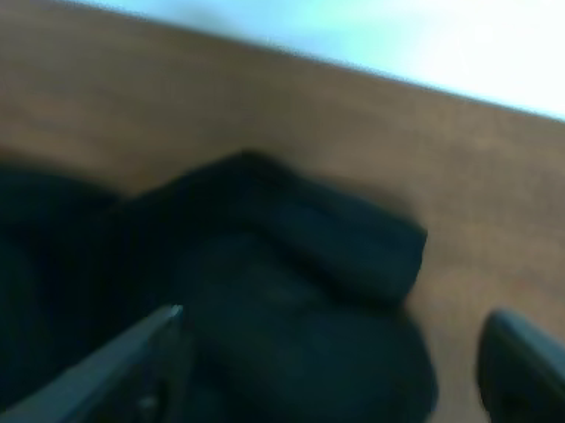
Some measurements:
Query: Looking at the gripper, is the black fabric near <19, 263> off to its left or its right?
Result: left
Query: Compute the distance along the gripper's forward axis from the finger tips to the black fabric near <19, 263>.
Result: roughly 16.7 cm
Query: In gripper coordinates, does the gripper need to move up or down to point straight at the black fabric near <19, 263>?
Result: down
